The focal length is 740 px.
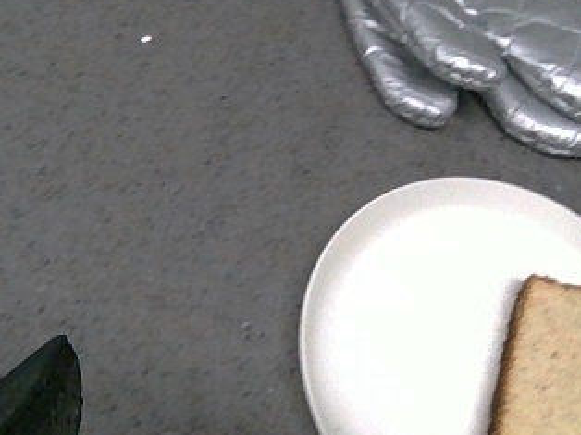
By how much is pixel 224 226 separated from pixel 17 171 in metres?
0.101

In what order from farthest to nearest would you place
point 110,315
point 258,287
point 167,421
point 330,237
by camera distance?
point 330,237 > point 258,287 > point 110,315 > point 167,421

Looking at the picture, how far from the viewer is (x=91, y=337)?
0.313m

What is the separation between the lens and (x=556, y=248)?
1.260ft

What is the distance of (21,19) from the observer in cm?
40.2

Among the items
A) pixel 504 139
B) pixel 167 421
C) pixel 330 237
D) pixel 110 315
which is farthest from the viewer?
pixel 504 139

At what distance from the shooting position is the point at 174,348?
1.043 ft

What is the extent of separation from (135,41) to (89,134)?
7.0cm

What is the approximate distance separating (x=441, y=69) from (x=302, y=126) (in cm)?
7.9

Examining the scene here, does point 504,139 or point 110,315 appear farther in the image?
point 504,139

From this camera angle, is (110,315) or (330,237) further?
(330,237)

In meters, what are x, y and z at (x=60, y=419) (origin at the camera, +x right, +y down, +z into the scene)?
(-0.028, 0.025, 0.092)

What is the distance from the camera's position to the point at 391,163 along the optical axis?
1.313 feet

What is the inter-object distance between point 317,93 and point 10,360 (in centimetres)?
21.4

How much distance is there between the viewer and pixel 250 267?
0.347 m

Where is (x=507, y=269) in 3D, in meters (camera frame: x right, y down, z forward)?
(0.111, 0.026, 0.374)

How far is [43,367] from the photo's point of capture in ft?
0.296

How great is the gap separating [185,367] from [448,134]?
203 millimetres

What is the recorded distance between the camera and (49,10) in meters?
0.410

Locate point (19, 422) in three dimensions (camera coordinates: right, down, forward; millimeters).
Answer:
(-30, 23, 82)

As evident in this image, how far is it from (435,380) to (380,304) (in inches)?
1.70

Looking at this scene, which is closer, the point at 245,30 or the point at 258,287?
the point at 258,287

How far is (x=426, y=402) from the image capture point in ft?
1.072
